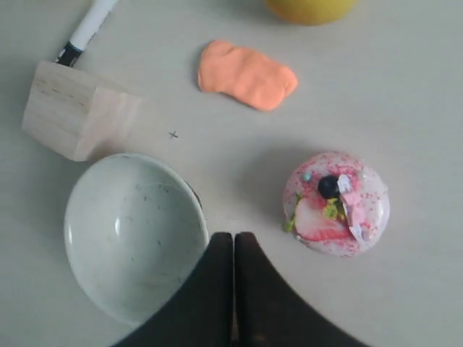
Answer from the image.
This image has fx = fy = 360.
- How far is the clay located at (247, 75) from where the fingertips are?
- around 0.191 m
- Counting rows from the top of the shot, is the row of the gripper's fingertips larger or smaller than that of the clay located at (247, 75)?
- larger
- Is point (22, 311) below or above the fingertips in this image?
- below
